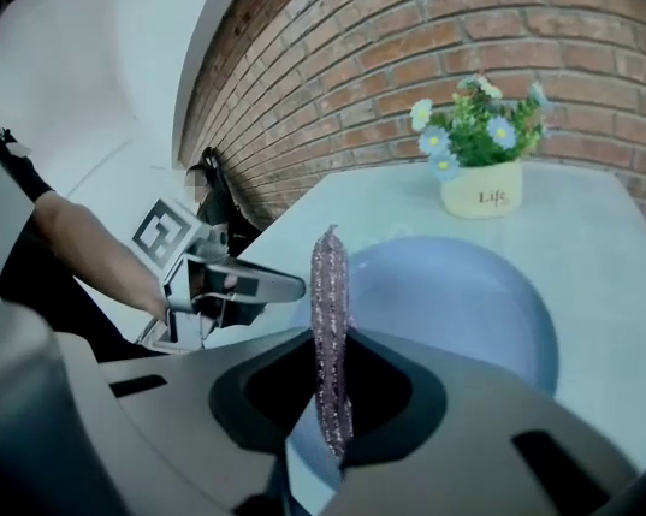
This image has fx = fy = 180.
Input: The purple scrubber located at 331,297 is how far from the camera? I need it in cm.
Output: 9.3 cm
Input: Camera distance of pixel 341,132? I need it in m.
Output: 0.463 m
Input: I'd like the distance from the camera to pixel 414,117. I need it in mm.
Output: 157 mm
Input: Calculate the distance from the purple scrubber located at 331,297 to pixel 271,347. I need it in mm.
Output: 37 mm
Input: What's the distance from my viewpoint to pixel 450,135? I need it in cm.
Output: 14.7 cm
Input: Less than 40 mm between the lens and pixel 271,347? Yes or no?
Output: no
